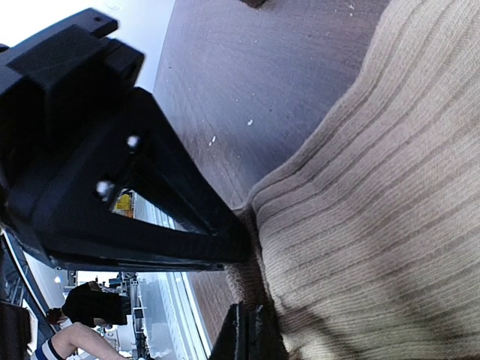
**Question:** Does the tan ribbed knit sock lie closer than 110 mm to the tips of the claw? Reply YES or NO.
**Answer:** YES

